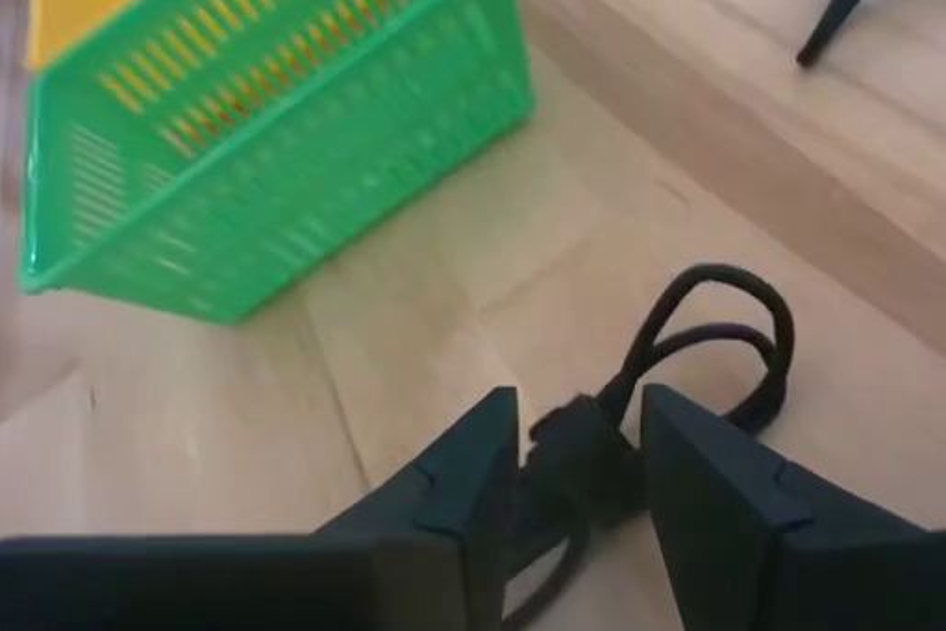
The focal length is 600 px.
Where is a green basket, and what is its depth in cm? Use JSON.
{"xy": [365, 78], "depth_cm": 14.6}
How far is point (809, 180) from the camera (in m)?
0.147
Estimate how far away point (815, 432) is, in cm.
12.1
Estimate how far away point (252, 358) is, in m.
0.189
